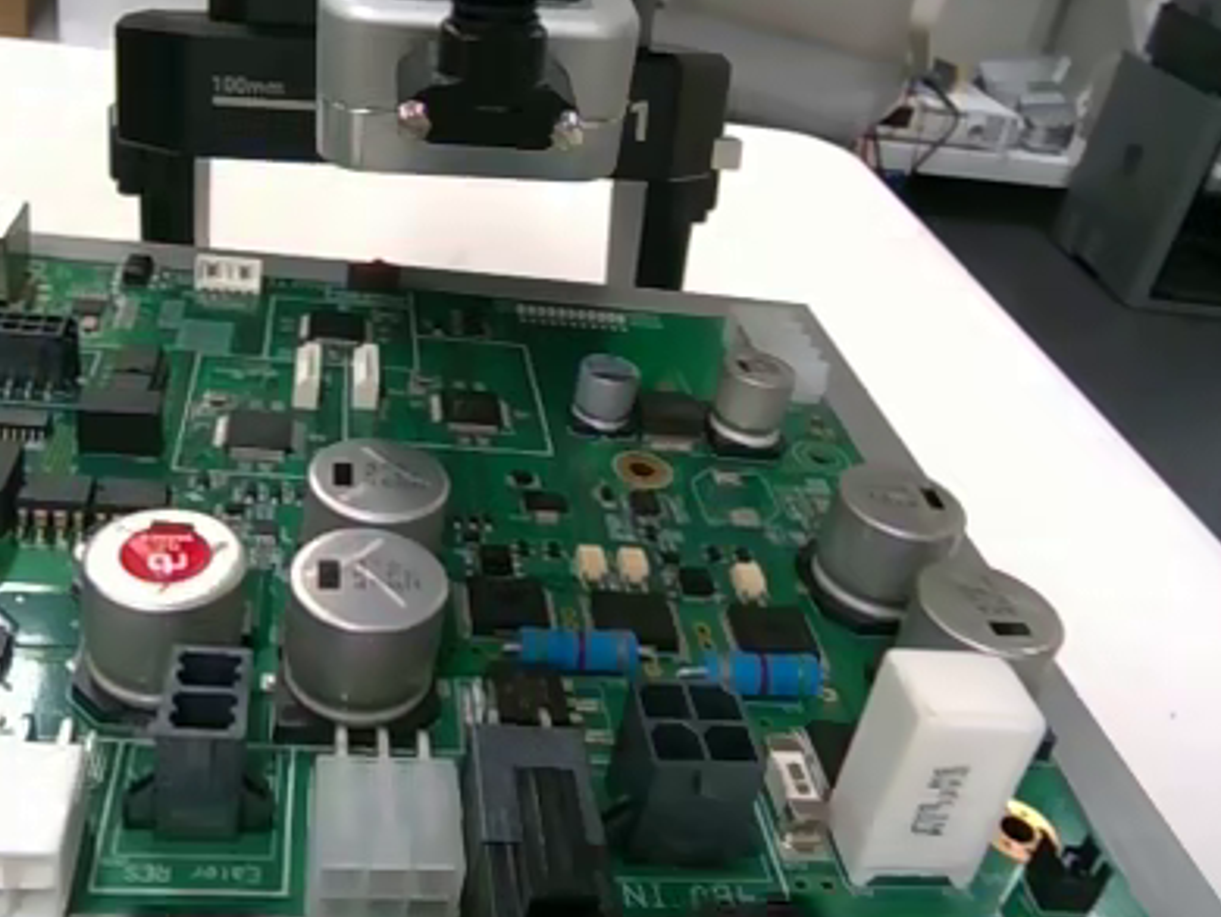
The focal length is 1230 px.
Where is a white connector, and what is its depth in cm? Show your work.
Location: (374, 843)
Endpoints: (311, 838), (461, 838)
Apparent span = 461 - 311 = 150 px
Real span ~ 1.4 cm
Depth = focal length * real span / apparent span = 1230 * 1.4 / 150 = 11.5 cm
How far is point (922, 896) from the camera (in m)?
0.125
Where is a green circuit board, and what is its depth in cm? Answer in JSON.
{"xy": [702, 508], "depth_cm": 18.5}
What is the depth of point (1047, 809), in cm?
14.0
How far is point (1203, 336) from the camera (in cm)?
272.4
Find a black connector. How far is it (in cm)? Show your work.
Location: (540, 884)
Endpoints: (468, 898), (618, 898)
Apparent span = 618 - 468 = 150 px
Real span ~ 1.4 cm
Depth = focal length * real span / apparent span = 1230 * 1.4 / 150 = 11.5 cm
